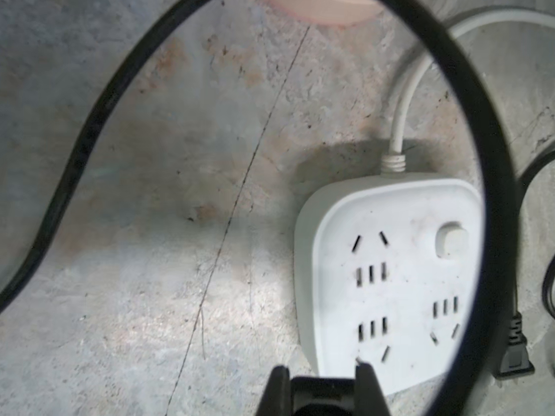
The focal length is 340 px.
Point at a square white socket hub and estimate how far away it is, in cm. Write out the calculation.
Position in the image: (386, 234)
Endpoints: (389, 176), (389, 394)
Size in the image = 394 − 176 = 218 px
Physical size ≈ 9.9 cm
Depth = focal length × physical size ÷ size in the image = 340 × 9.9 ÷ 218 = 15.4 cm
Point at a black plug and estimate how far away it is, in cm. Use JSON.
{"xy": [514, 367], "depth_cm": 21.5}
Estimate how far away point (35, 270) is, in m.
0.130
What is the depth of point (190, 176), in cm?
14.6
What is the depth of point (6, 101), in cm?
12.0
